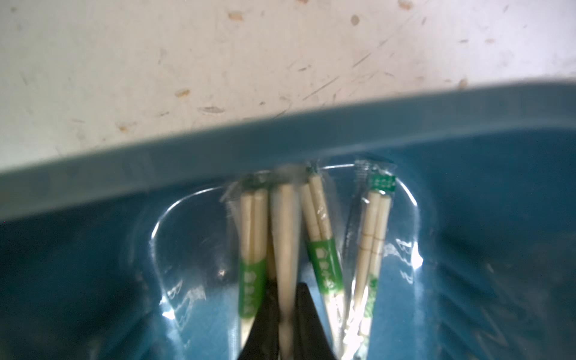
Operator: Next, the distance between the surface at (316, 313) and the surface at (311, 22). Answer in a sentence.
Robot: The distance separating the surface at (316, 313) and the surface at (311, 22) is roughly 4.1 inches.
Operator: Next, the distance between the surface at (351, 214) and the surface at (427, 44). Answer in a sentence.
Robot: The distance separating the surface at (351, 214) and the surface at (427, 44) is roughly 2.9 inches.
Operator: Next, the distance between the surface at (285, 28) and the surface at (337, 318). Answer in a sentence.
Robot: The distance separating the surface at (285, 28) and the surface at (337, 318) is roughly 4.8 inches.
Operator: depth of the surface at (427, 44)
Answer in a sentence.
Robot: The camera sees the surface at (427, 44) at a depth of 3.3 inches.
